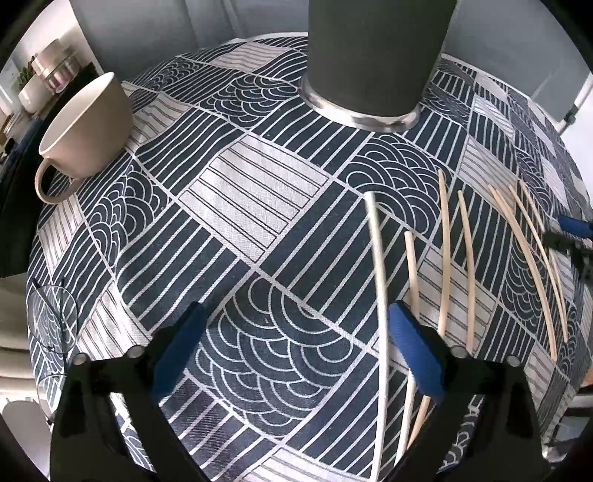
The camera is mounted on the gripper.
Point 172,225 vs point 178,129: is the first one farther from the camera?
no
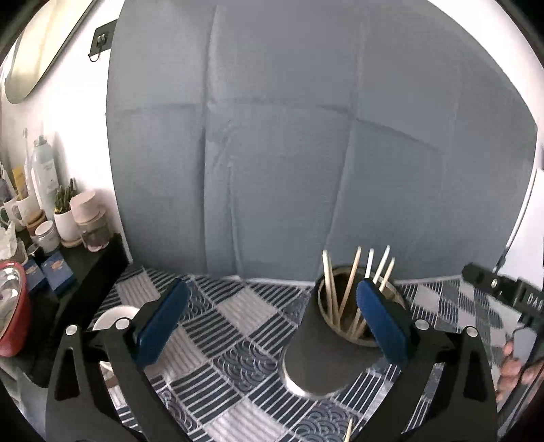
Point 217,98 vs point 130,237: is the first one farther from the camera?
no
